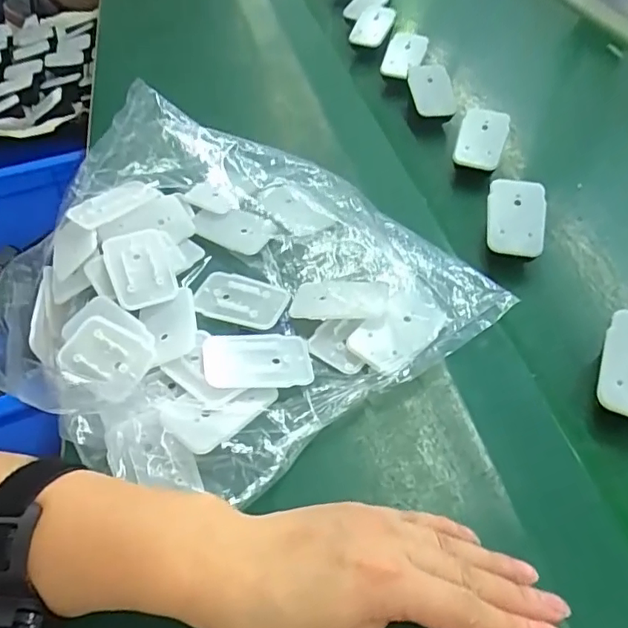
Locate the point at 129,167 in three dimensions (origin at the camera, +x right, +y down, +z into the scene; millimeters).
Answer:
(-155, -123, 457)

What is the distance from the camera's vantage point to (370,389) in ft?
1.11

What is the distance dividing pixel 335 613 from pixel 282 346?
18.3cm

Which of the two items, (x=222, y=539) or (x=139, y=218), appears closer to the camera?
(x=222, y=539)

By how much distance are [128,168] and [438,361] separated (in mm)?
299

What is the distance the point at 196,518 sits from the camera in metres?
0.24

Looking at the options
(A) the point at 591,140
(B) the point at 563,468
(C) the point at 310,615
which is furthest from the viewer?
(A) the point at 591,140

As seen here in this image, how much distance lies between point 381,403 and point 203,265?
0.18m

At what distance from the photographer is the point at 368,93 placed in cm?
65.1

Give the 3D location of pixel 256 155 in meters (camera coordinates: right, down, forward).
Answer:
(-0.042, -0.117, 0.403)

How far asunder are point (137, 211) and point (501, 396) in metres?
0.30

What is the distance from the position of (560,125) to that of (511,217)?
0.56 metres

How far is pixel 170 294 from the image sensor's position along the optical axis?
0.39 meters

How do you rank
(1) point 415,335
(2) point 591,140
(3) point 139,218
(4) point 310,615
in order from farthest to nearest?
(2) point 591,140 → (3) point 139,218 → (1) point 415,335 → (4) point 310,615

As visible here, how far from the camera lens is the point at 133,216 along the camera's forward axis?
0.42 metres

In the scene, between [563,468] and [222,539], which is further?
[563,468]

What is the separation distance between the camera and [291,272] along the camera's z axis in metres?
0.42

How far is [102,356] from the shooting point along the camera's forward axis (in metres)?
0.36

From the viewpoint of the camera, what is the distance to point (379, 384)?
341mm

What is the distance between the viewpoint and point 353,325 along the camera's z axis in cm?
37.4

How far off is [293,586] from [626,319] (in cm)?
25.6

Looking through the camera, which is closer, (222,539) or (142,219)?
(222,539)

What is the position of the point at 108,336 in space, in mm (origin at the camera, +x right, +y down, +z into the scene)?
(-140, 15, 371)
